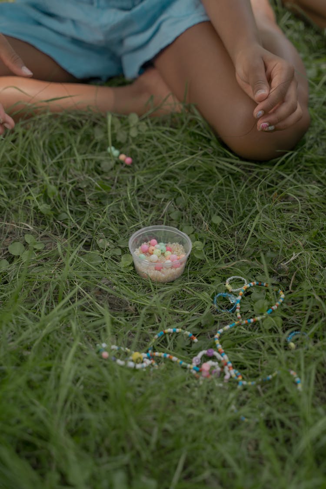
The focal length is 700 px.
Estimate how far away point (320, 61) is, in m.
1.137
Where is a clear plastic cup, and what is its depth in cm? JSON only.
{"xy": [163, 267], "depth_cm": 82.2}
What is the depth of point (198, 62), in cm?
97.0
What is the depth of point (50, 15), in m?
1.018
